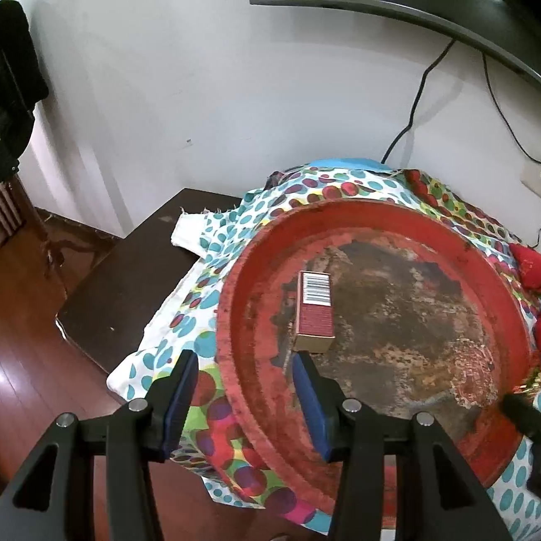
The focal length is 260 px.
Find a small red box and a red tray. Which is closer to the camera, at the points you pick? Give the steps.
Small red box: at (314, 310), depth: about 18.8 cm
Red tray: at (244, 291), depth: about 22.2 cm
Depths: 18.8 < 22.2
Closer to the camera: small red box
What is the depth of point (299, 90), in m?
0.359
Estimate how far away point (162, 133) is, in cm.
57.2
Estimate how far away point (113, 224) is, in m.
1.078
